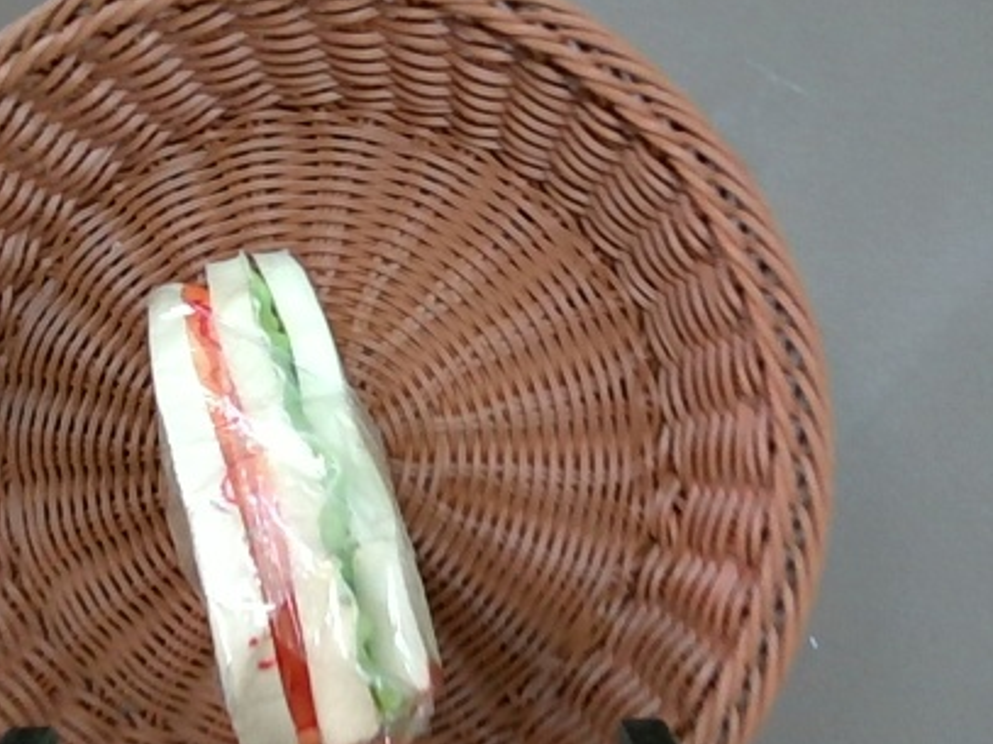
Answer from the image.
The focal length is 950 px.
the sandwich depth along approach from fingertips = 66 mm.
fingertips to the basket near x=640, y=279 = 87 mm right, 64 mm up and 143 mm forward.
gripper-frame up/down to the sandwich = 9 mm up.
fingertip-to-sandwich lateral offset = 14 mm left.
